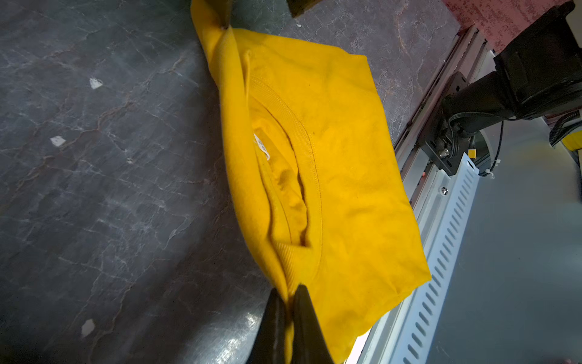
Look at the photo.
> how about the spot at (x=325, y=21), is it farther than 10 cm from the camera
yes
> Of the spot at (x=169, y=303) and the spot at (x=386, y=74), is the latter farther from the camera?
yes
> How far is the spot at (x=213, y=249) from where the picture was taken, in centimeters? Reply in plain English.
Depth: 15.9 cm.
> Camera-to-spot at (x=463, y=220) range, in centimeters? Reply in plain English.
28.1 cm from the camera.
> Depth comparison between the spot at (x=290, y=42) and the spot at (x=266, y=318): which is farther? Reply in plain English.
The spot at (x=290, y=42), by depth.
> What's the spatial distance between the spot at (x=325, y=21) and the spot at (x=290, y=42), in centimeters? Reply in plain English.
Estimated: 10.2 cm.
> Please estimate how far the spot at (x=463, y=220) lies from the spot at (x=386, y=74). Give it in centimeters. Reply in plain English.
That's roughly 22.0 cm.
